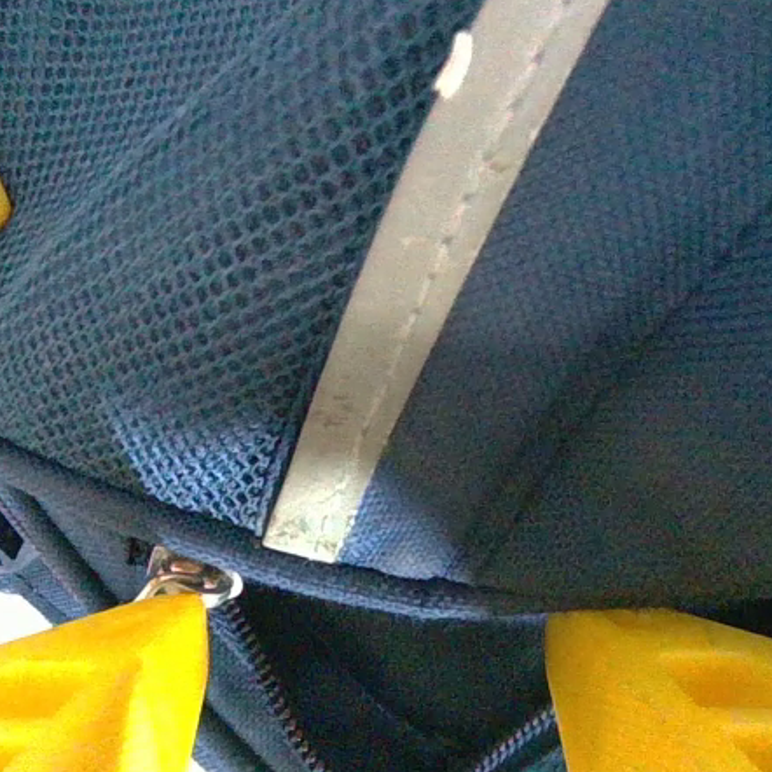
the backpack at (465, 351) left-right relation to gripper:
right
